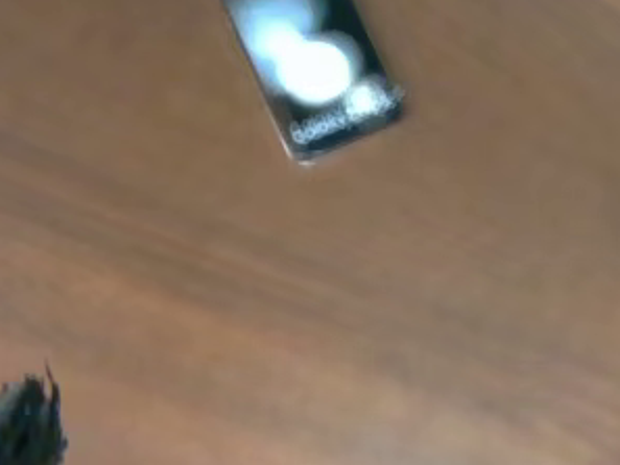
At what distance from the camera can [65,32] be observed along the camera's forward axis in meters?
0.35

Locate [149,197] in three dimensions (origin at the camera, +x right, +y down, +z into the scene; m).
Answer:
(-0.080, -0.019, 0.355)

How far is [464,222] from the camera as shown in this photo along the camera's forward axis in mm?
389

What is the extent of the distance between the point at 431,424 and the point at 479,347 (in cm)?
5.1

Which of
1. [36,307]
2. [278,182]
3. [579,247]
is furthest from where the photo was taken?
[579,247]

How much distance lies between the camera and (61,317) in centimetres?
34.4

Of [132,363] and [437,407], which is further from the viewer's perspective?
[437,407]

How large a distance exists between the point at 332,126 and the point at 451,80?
3.19 inches

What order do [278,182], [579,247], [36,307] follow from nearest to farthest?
[36,307], [278,182], [579,247]

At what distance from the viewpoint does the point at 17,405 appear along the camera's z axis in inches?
3.60

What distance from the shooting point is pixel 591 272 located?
0.40 meters

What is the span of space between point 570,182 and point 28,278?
1.005 feet

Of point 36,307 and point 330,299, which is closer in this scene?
point 36,307

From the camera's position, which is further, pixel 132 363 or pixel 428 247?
pixel 428 247

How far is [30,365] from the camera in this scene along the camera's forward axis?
0.34 m

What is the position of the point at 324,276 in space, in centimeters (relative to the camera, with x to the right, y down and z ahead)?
(0.9, 2.3, 37.1)

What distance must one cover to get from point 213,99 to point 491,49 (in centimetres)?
17.0

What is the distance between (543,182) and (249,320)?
0.19 m

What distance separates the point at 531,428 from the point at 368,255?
0.14 meters

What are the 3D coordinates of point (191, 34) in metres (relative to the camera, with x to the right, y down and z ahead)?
(-0.062, -0.106, 0.364)

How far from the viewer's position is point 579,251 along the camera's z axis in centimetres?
40.3

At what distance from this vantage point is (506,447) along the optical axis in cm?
38.5

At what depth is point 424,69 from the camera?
0.39 meters
